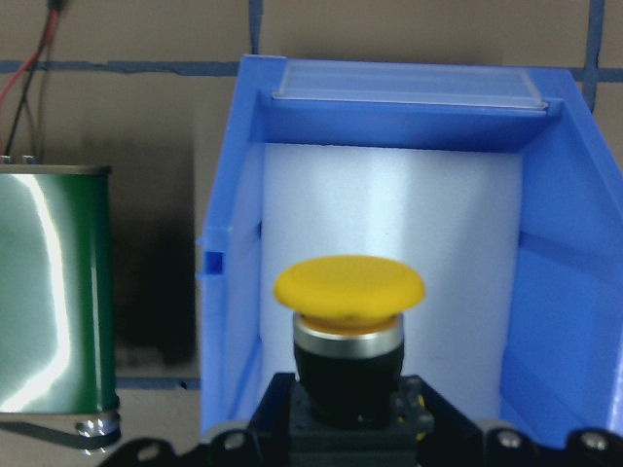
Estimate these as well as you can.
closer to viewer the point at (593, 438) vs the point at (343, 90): The point at (593, 438).
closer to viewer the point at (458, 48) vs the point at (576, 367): The point at (576, 367).
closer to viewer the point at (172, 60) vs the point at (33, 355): The point at (33, 355).
